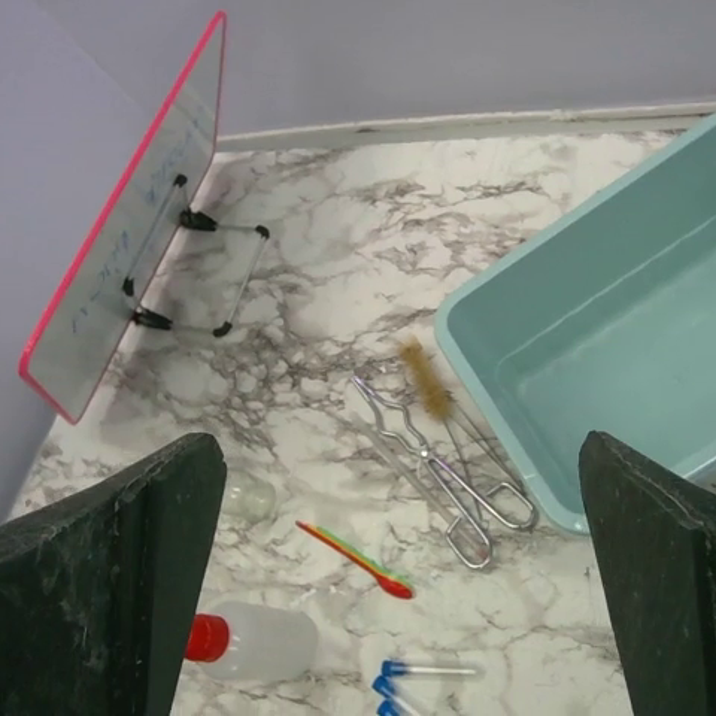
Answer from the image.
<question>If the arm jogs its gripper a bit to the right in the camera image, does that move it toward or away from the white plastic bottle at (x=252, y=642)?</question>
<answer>Away from</answer>
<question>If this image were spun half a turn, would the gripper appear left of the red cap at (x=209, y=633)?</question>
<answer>Yes</answer>
